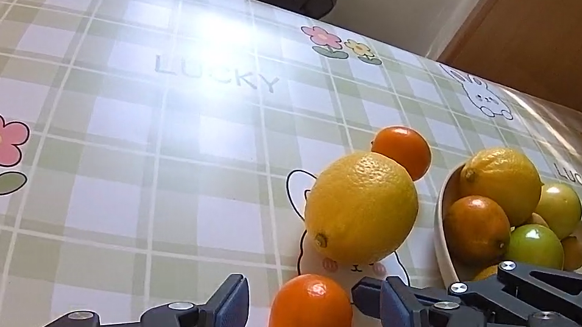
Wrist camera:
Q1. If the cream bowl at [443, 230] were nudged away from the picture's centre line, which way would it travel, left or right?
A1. right

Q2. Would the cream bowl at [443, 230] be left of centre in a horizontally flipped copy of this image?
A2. yes

